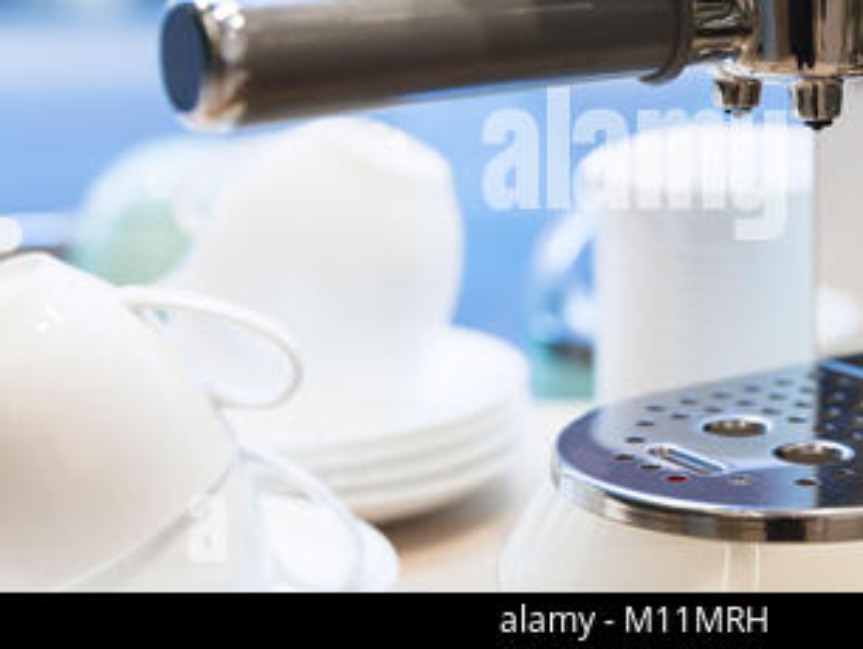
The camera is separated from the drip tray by 28.0 inches.
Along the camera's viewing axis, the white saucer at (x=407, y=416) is 33.2 inches out.
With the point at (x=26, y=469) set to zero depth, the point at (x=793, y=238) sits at 7.2 inches.
